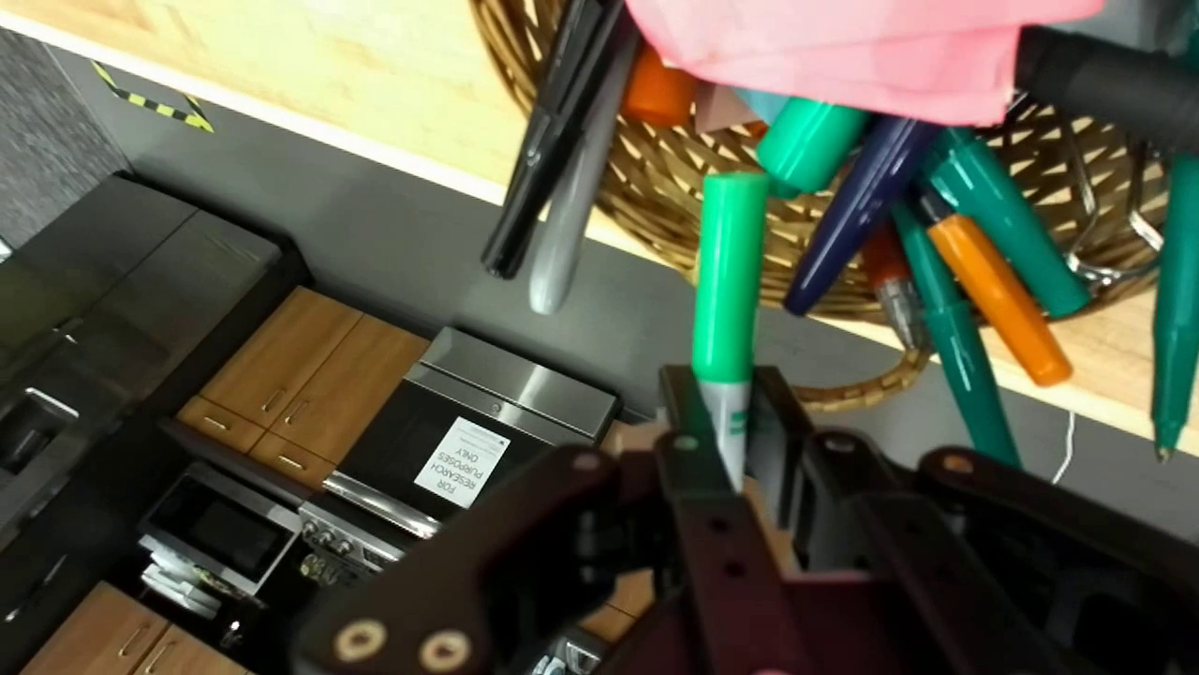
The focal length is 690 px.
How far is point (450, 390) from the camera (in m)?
2.472
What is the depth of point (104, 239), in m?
2.674
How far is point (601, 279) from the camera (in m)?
2.041
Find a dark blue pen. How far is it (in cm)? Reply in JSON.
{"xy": [896, 143], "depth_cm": 13.5}
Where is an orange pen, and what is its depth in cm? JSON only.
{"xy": [988, 279], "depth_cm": 14.3}
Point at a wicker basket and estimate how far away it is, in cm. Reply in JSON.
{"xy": [659, 198], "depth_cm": 19.5}
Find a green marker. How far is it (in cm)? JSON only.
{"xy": [734, 190], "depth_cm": 13.9}
